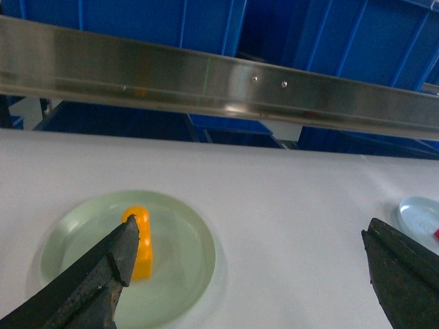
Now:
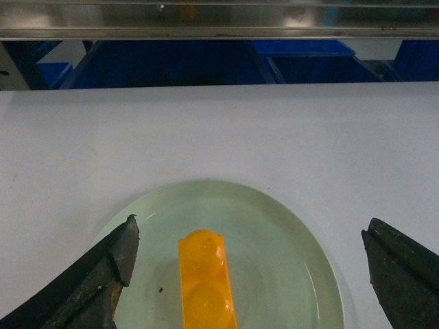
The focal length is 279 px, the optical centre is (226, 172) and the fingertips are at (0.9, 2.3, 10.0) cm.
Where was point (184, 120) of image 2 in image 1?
[129, 158]
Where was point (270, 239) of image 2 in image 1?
[180, 227]
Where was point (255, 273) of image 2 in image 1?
[168, 244]
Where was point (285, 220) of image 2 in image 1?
[190, 216]
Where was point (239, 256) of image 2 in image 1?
[158, 234]
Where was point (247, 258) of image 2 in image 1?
[163, 236]
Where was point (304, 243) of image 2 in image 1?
[200, 229]
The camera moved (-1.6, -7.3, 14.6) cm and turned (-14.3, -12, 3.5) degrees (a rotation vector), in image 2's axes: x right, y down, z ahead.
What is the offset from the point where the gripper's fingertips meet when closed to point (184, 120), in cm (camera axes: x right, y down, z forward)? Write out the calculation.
Same point in image 1: (129, 158)
Lens distortion: small
Corrected for the turn = (129, 158) rotated by (14.3, 12, -3.5) degrees = (186, 92)
Shift in y = 92 − 120 = -28 px
Pixels from centre = 92 − 172 = -80 px
Depth = (focal length × move down − pixels from centre × move ahead) ÷ shift = (279 × (-7.3) − (-80) × 14.6) ÷ (-28) = (-2036.7 − (-1168)) ÷ (-28) = -868.7 ÷ (-28) = 31.0 cm
Right of the camera = (x − centre x) × depth ÷ focal length = (184 − 226) × 31.0 ÷ 279 = -4.7 cm
Down from the camera = (y − centre y) × depth ÷ focal length = (120 − 172) × 31.0 ÷ 279 = -5.8 cm
Offset = (right, down, depth) − fingertips = (-4.7, -5.8, 31.0) − (0.9, 2.3, 10.0) = (-5.6, -8.1, 21.0) cm
If I closed now, would that point be between the fingertips? no
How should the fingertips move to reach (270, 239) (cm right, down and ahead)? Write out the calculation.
Same point in image 1: (180, 227)
Lens distortion: small
Corrected for the turn = (180, 227) rotated by (14.3, 12, -3.5) degrees = (241, 157)
Shift in y = 157 − 239 = -82 px
Pixels from centre = 157 − 172 = -15 px
Depth = (focal length × move down − pixels from centre × move ahead) ÷ shift = (279 × (-7.3) − (-15) × 14.6) ÷ (-82) = (-2036.7 − (-219)) ÷ (-82) = -1817.7 ÷ (-82) = 22.2 cm
Right of the camera = (x − centre x) × depth ÷ focal length = (270 − 226) × 22.2 ÷ 279 = 3.5 cm
Down from the camera = (y − centre y) × depth ÷ focal length = (239 − 172) × 22.2 ÷ 279 = 5.3 cm
Offset = (right, down, depth) − fingertips = (3.5, 5.3, 22.2) − (0.9, 2.3, 10.0) = (2.6, 3.0, 12.2) cm
If I closed now, would that point be between the fingertips? no
